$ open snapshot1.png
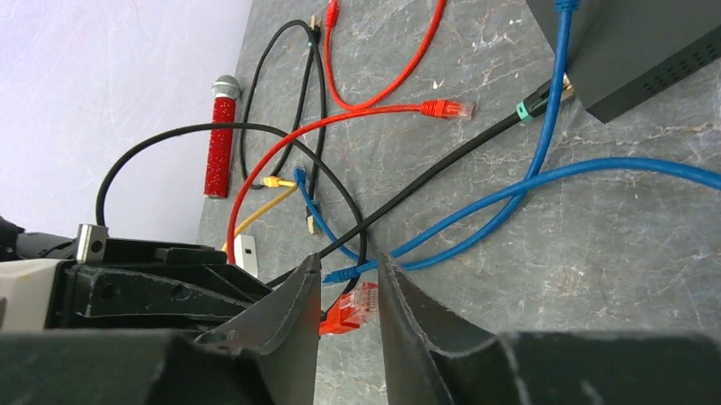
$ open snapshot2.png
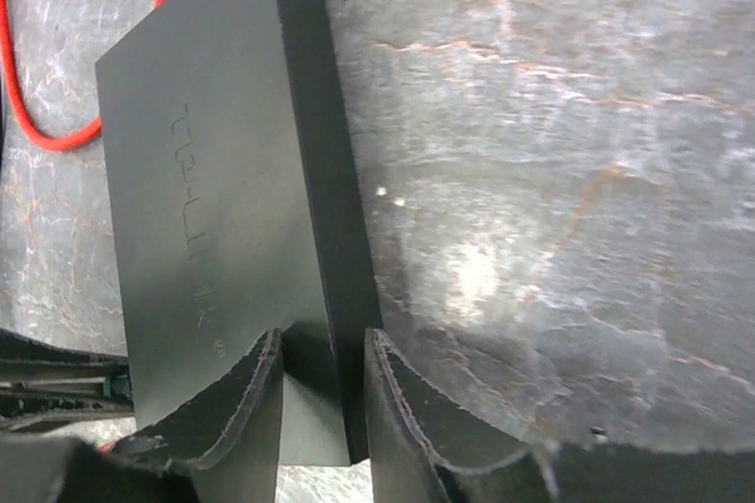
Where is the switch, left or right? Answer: left
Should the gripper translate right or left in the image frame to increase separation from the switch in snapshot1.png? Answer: left
